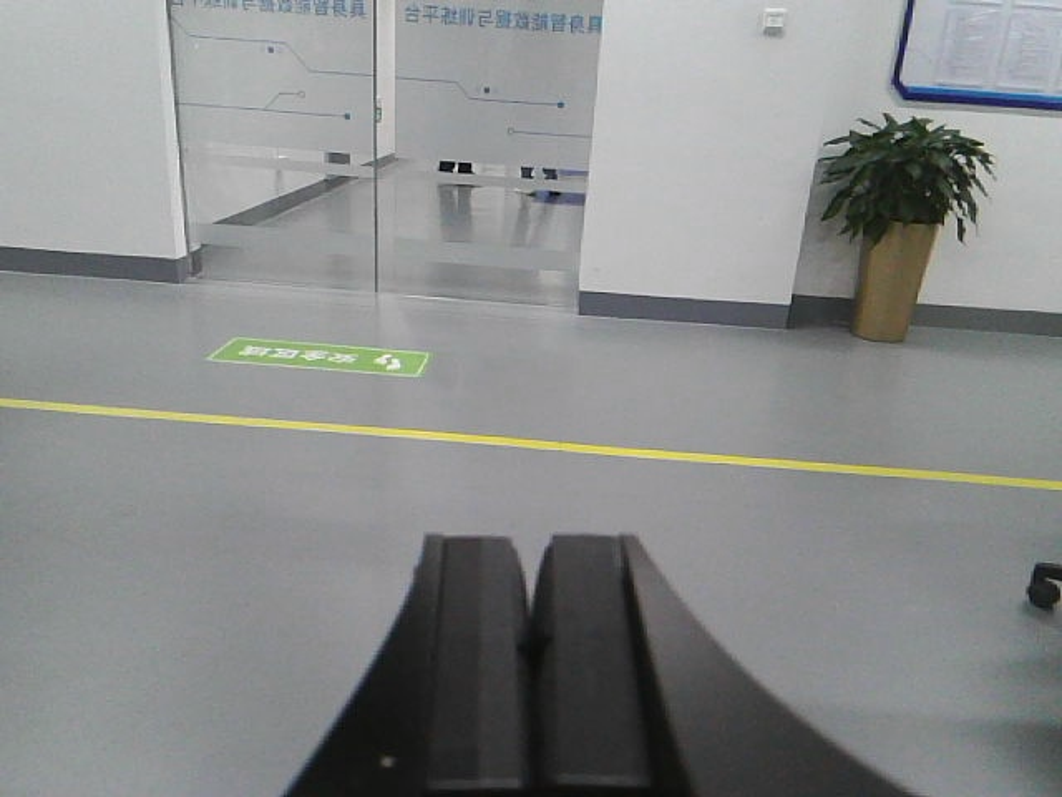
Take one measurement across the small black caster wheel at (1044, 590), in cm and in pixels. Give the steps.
Physical span ~ 9.9 cm
Endpoints: (1044, 563), (1044, 610)
Span in pixels = 610 - 563 = 47 px
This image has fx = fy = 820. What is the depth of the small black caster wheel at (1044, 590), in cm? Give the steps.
Distance from the camera = focal length * physical span / span in pixels = 820 * 9.9 / 47 = 172.7 cm
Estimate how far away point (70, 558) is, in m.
1.680
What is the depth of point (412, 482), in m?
2.050
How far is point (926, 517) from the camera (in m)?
2.034
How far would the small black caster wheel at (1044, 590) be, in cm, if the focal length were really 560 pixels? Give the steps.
Distance from the camera = focal length * physical span / span in pixels = 560 * 9.9 / 47 = 118.0 cm
